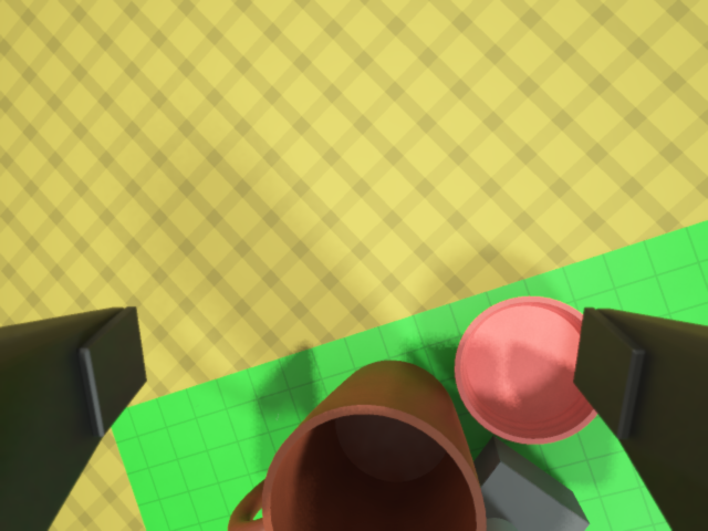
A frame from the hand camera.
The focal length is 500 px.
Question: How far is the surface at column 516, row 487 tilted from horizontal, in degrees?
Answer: 0

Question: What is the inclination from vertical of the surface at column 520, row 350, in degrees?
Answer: 90

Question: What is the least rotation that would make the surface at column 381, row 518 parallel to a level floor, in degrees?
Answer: 86

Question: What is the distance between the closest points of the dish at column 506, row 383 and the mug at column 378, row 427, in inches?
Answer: 0.2

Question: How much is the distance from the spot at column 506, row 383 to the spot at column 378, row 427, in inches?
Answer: 2.8

